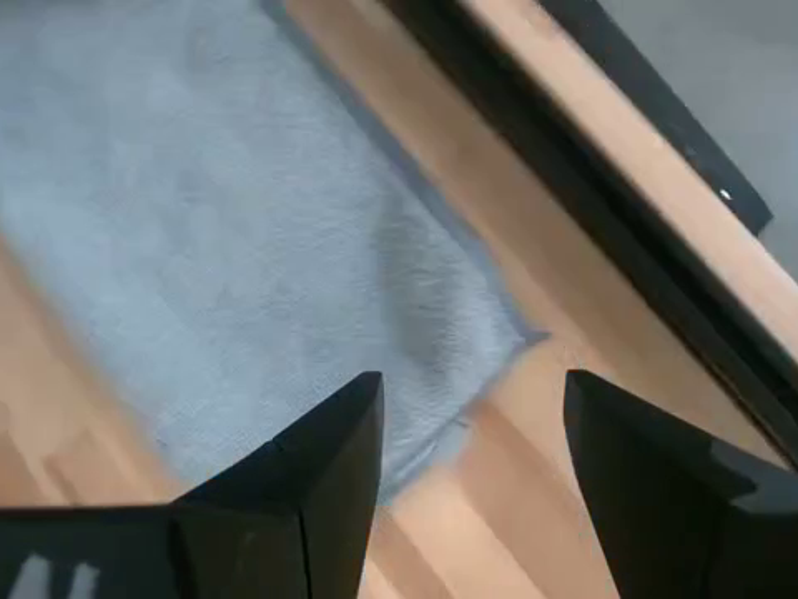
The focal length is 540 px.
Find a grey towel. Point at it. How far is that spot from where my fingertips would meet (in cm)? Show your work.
Where the fingertips would meet: pixel (478, 394), depth ≈ 10.9 cm
Grey towel: pixel (250, 268), depth ≈ 22.2 cm
Ahead = object depth − fingertip depth = 22.2 − 10.9 = 11.3 cm
Right of the fingertips ≈ -8.3 cm
Down from the fingertips ≈ -3.2 cm
Straight-line distance = √(ahead² + right² + down²) = √(11.3² + (-8.3)² + (-3.2)²) = 14.4 cm
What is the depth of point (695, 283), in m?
0.19
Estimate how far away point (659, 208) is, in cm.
18.8
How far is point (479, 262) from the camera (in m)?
0.21
